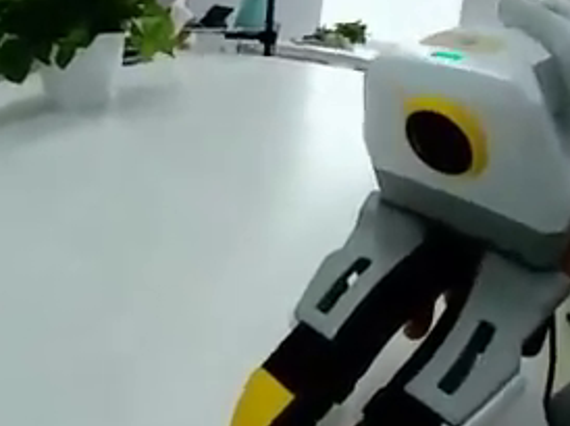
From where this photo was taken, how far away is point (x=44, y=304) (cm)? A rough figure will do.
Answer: 22 cm
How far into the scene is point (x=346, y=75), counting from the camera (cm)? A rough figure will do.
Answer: 144 cm
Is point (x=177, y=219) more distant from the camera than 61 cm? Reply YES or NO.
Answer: NO
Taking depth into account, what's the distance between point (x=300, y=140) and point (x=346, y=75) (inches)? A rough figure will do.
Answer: 38 in
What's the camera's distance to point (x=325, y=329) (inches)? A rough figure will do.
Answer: 6 in
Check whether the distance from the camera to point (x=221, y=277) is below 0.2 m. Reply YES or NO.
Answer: NO
